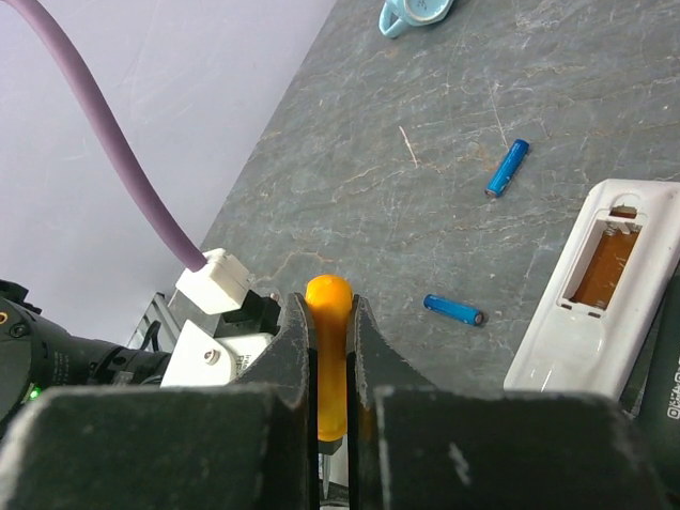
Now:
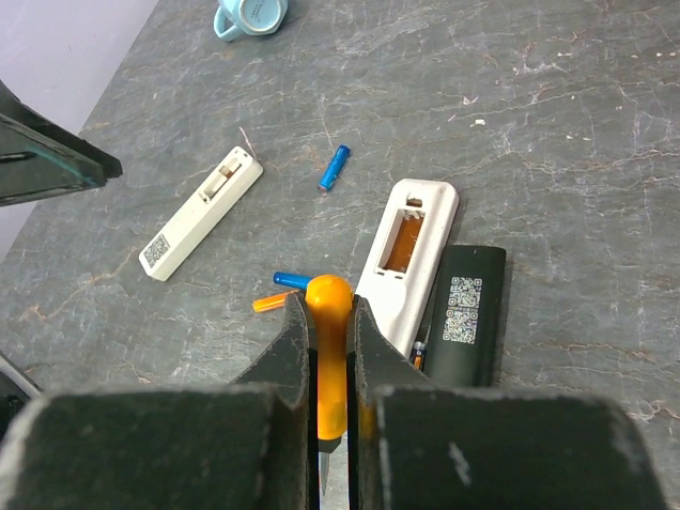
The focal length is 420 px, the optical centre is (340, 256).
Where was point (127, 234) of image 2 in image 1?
[287, 239]
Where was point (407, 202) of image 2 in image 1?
[612, 211]
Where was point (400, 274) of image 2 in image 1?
[596, 310]
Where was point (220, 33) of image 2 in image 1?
[385, 30]
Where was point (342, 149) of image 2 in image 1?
[519, 144]
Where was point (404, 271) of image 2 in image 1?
[604, 306]
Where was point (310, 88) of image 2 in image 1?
[481, 75]
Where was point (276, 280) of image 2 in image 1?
[426, 303]
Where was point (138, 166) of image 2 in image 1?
[301, 172]
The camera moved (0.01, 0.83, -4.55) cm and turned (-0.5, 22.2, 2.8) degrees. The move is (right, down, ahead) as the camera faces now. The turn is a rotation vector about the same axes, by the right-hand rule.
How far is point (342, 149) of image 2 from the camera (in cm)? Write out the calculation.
Match in image 1: (519, 144)
Lens distortion: small
With the camera's turn undone = (519, 144) rotated by (0.5, -22.2, -2.8) degrees = (342, 145)
Parallax in y = 145 - 149 = -4 px, too small to triangulate
Estimated depth: about 35.6 cm
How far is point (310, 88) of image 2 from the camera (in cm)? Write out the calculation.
Match in image 1: (481, 75)
Lens distortion: small
With the camera's turn undone = (481, 75) rotated by (0.5, -22.2, -2.8) degrees = (305, 77)
Parallax in y = 77 - 88 = -11 px
Pixels from centre = 77 - 256 = -179 px
Depth = (focal length * move down - pixels from centre * move ahead) / parallax = (420 * 0.83 - (-179) * (-4.55)) / (-11) = (348.6 - 814.45) / (-11) = -465.85 / (-11) = 42.4 cm
